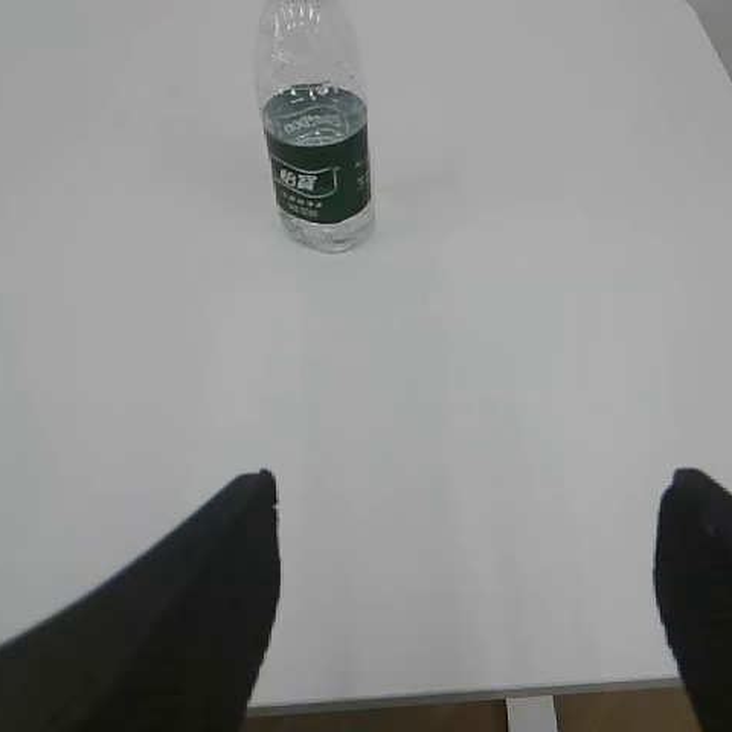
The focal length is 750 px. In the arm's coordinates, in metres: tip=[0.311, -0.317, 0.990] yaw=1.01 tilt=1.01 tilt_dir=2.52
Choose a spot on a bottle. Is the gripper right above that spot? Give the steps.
Bottle: pixel (317, 128)
Going straight down, the gripper lands at: (405, 703)
Offset right in the image ≈ -0.056 m
Offset up in the image ≈ 0.273 m
Image right, in the arm's axes = (cos(yaw), sin(yaw)) = (cos(1.01), sin(1.01)) = (0.532, 0.847)
Image up, in the arm's axes = (-sin(yaw), cos(yaw)) = (-0.847, 0.532)
Move = offset right * image right + offset up * image up = -0.056 * (0.532, 0.847) + 0.273 * (-0.847, 0.532) = (-0.261, 0.098) m
Goal = tip + move = (0.311, -0.317) + (-0.261, 0.098) = (0.050, -0.219) m
Distance to move = sqrt((-0.261)^2 + 0.098^2) = 0.279 m
Lined up (within 0.02 m)? 0.279 >= 0.02, so no
